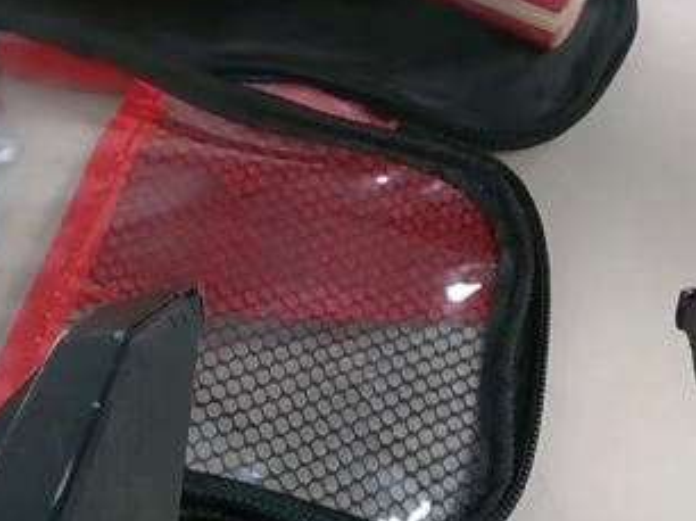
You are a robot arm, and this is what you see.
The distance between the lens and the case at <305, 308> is 214 millimetres.
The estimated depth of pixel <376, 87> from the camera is 252 millimetres.
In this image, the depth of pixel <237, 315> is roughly 210 millimetres.
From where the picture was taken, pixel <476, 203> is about 234 millimetres away.
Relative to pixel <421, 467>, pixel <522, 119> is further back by 60 millimetres.
